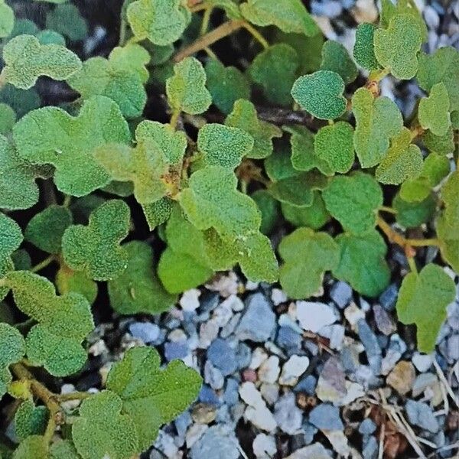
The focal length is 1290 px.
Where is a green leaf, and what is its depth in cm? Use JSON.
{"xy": [73, 141], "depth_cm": 29.9}
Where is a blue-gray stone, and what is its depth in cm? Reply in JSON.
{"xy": [256, 320], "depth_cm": 34.4}
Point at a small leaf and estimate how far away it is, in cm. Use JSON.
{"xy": [151, 390], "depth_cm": 30.9}
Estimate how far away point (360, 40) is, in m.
0.312
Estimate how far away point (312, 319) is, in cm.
34.7
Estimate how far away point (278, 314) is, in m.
0.348
